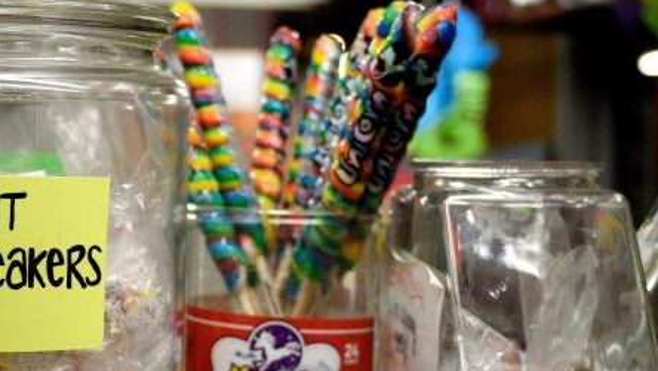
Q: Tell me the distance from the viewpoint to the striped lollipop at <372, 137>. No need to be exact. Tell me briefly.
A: It's 34 inches away.
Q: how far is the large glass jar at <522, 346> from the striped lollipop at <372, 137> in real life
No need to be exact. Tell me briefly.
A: That's roughly 5 inches.
